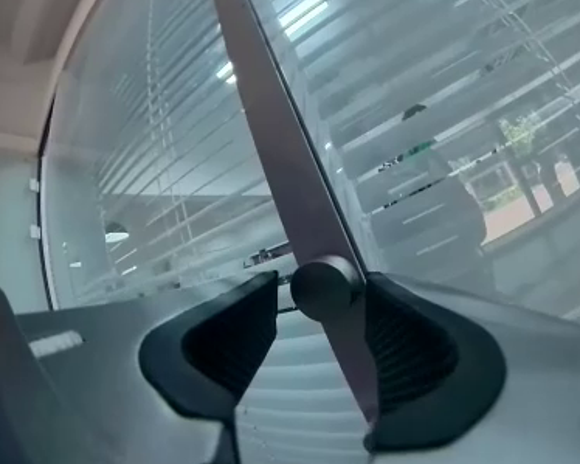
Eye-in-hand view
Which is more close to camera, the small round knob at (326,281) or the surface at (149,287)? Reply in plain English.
Comparing the small round knob at (326,281) and the surface at (149,287), the smaller distance from the camera belongs to the small round knob at (326,281).
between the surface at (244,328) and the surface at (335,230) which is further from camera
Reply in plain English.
Checking the surface at (244,328) against the surface at (335,230), the farther from the camera turns out to be the surface at (335,230).
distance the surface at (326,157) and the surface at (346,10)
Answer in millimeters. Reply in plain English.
The real-world distance between the surface at (326,157) and the surface at (346,10) is approximately 107 mm.
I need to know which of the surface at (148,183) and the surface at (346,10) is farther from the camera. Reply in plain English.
In terms of distance to the camera, between the surface at (148,183) and the surface at (346,10) the larger belongs to the surface at (148,183).
